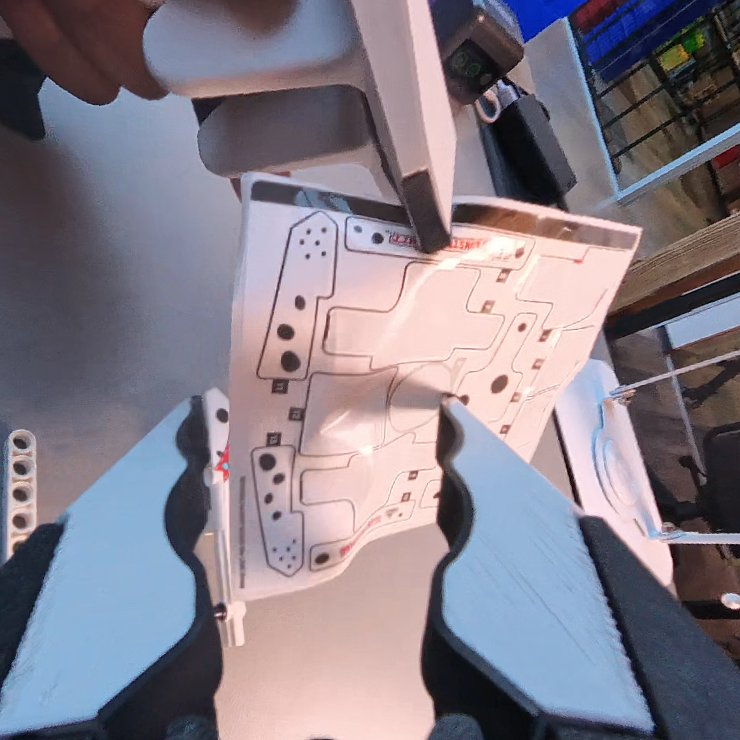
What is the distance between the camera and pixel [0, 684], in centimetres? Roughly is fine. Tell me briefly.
5 centimeters.
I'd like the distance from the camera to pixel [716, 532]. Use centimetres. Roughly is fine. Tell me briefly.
197 centimeters, roughly.
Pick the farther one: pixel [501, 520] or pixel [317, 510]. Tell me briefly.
Looks like pixel [317, 510].
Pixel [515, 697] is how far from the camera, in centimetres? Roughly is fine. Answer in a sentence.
It's about 6 centimeters away.
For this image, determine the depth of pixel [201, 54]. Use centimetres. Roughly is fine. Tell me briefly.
Roughly 12 centimeters from the viewpoint.
